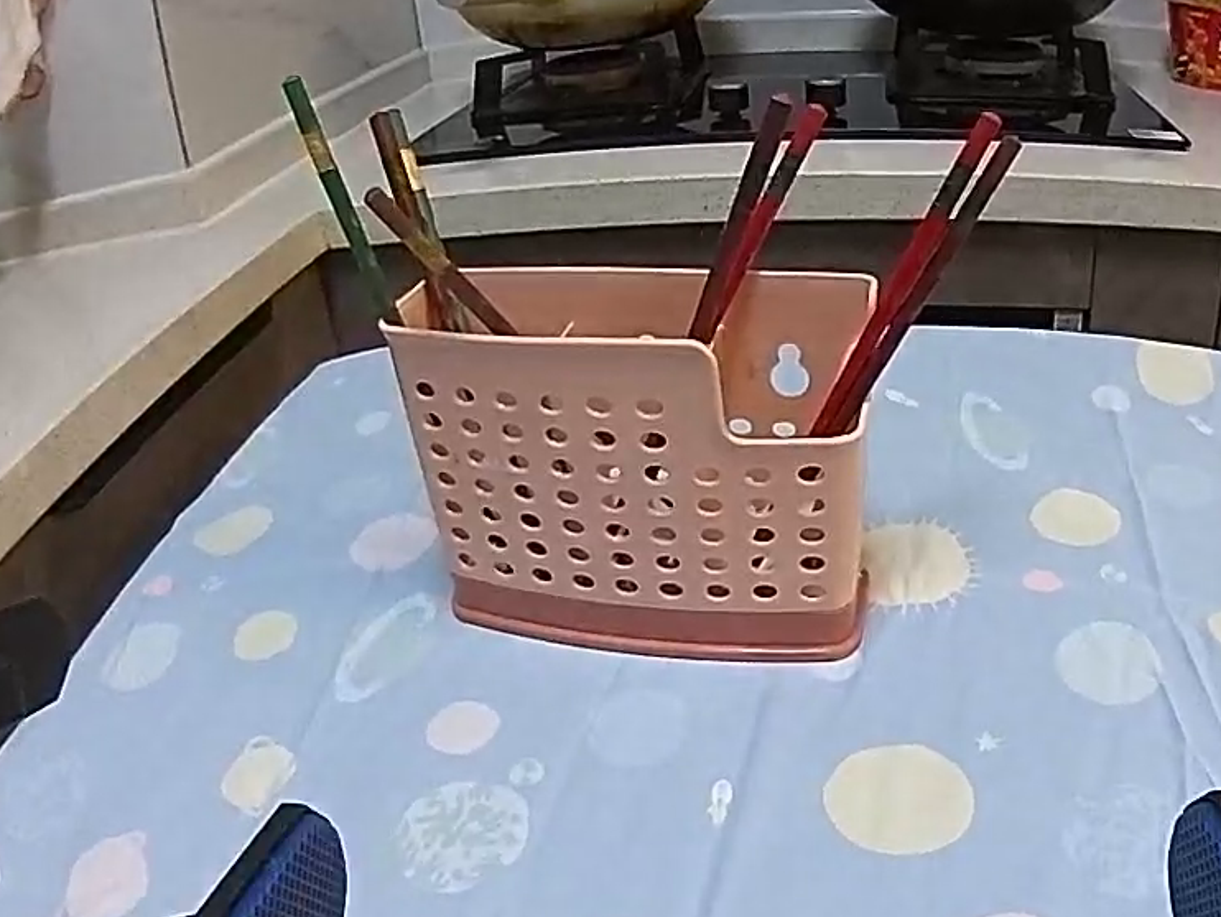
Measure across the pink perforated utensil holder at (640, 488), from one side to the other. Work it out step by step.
Physical size ≈ 15.8 cm
Edges: (617, 648), (631, 269)
Apparent size = √((631 - 617)² + (648 - 269)²) = 379 px
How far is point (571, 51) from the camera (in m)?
1.008
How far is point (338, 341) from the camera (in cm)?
89.8
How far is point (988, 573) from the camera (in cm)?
45.9
